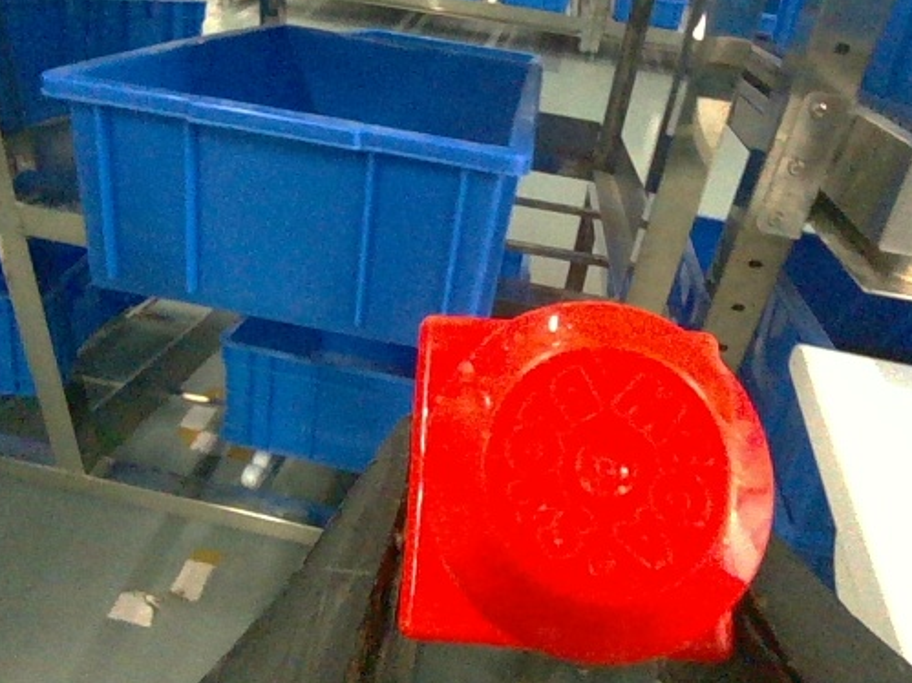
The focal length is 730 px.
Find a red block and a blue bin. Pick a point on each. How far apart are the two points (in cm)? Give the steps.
Red block: at (593, 481), depth ~ 6.4 cm
Blue bin: at (293, 176), depth ~ 52.1 cm
Offset in the image plane ~ 16.2 cm
Depth offset = 52.1 - 6.4 = 45.7 cm
Distance = sqrt(offset in the image plane**2 + depth offset**2) = sqrt(16.2**2 + 45.7**2) = 48.5 cm
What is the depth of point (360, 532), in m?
0.070
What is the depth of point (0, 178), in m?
0.724
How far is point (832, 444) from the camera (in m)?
0.488
